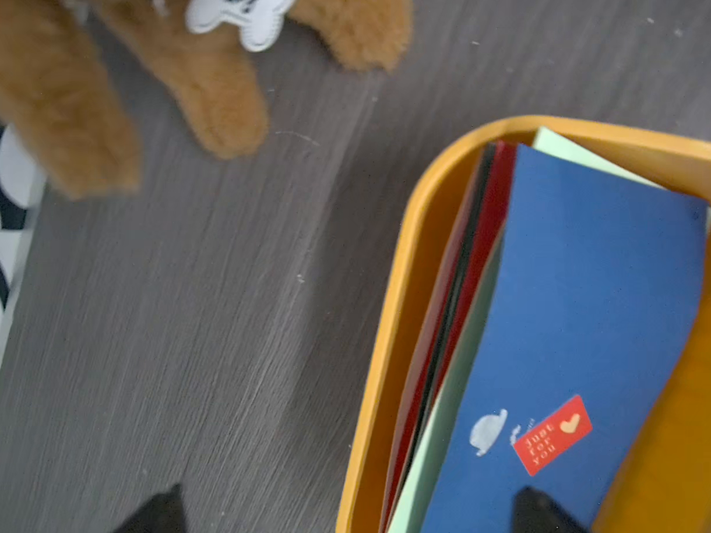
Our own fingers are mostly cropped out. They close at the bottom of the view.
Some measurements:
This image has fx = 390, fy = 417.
Input: In the wrist view, how should the gripper be shifted to sit in line with the blue envelope? Roughly is fine.
Output: 4 inches to the right, then 1 inch up
Input: I'm aiming for the storage box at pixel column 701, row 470: left or right from here?
Output: right
Input: Would moving the gripper 6 inches in its pointing direction leave it still before the storage box? (yes/no)
Output: no
Input: Is the gripper going to be short of the blue envelope even after moving 6 inches in the direction it points? (yes/no)
Output: no
